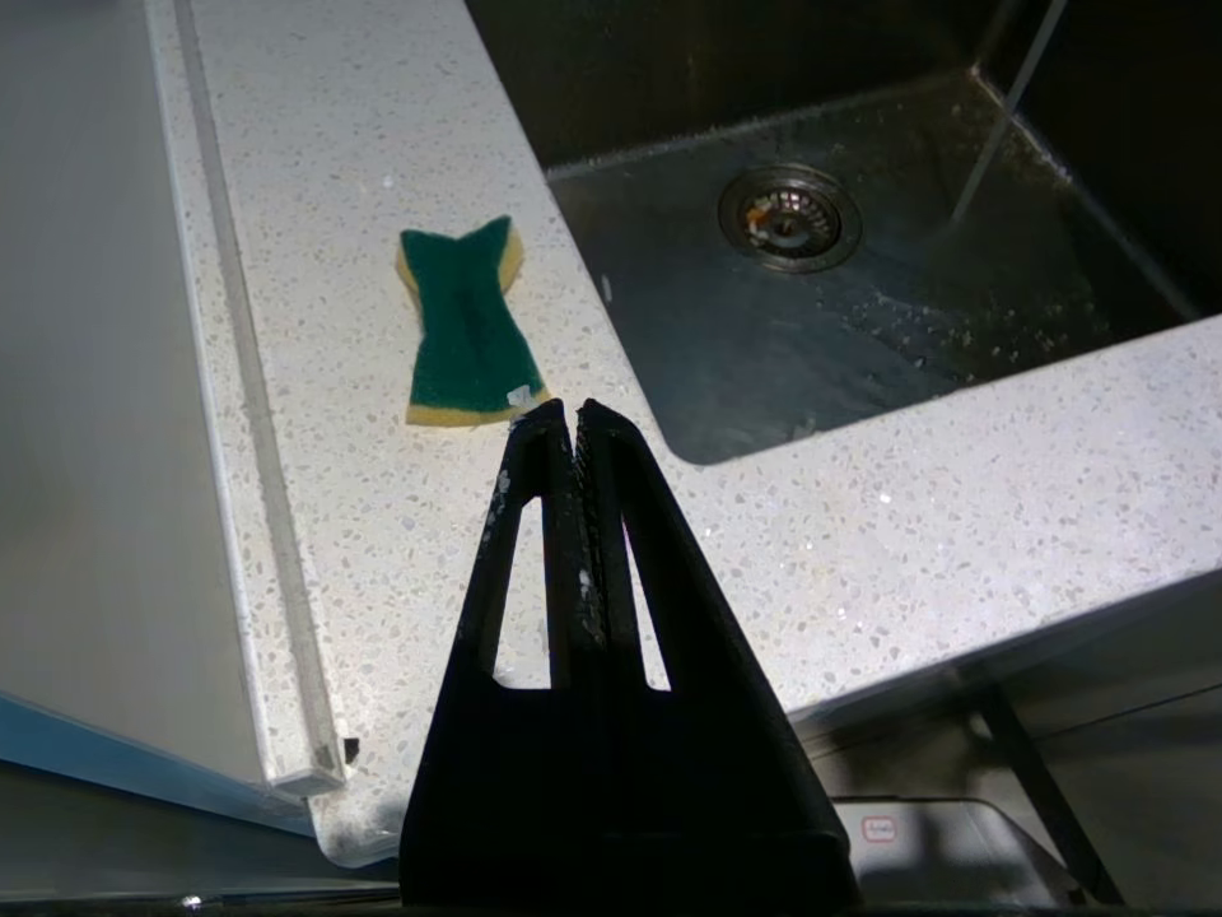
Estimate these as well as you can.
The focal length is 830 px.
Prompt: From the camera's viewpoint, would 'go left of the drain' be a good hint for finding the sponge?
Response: yes

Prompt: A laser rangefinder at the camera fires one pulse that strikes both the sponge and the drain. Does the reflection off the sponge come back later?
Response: no

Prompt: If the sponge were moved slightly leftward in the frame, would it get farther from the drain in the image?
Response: yes

